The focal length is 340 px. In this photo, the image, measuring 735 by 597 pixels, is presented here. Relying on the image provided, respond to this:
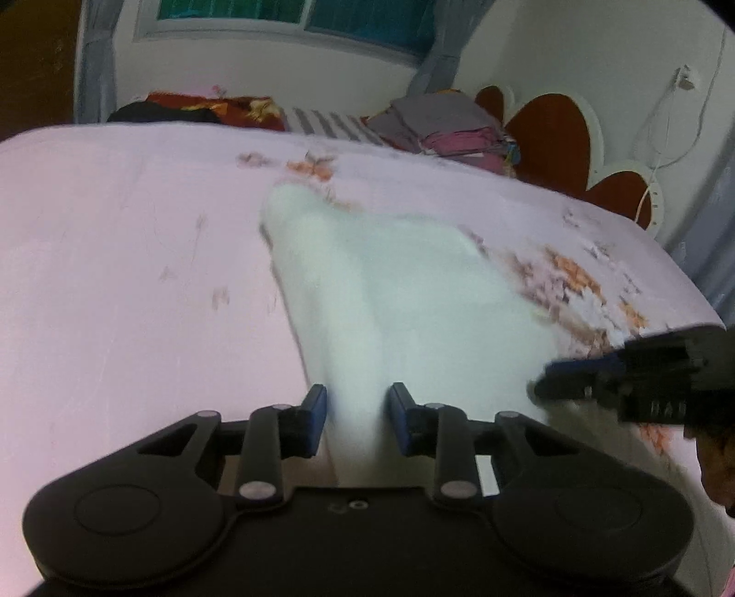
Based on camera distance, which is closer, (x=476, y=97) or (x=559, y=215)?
(x=559, y=215)

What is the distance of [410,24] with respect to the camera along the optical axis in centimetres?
142.7

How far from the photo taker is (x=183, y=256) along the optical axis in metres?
0.217

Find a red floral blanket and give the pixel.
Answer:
(216, 108)

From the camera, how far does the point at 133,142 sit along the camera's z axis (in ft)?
1.039

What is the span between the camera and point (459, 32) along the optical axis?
1.416 meters

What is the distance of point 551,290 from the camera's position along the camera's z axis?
13.44 inches

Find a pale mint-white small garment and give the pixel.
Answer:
(391, 285)

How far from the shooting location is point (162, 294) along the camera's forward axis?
18.9 centimetres

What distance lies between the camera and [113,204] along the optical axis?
232mm

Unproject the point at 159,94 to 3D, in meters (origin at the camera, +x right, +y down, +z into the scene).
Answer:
(-0.843, -0.911, 1.024)

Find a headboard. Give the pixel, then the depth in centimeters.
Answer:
(551, 138), 132.7 centimeters

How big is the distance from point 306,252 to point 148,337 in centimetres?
10.9

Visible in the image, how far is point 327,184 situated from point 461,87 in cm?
197.8

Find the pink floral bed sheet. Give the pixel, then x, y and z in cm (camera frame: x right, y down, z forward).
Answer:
(115, 257), at (-17.4, -3.8, 19.5)

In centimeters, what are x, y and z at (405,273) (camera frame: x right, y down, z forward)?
(3.2, -2.7, 23.7)

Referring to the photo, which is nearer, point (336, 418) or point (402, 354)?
point (336, 418)

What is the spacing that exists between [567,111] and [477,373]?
5.539 feet

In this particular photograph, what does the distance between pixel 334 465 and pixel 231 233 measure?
19.2 centimetres

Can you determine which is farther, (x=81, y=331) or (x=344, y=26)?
(x=344, y=26)

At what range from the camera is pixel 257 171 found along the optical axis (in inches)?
13.03
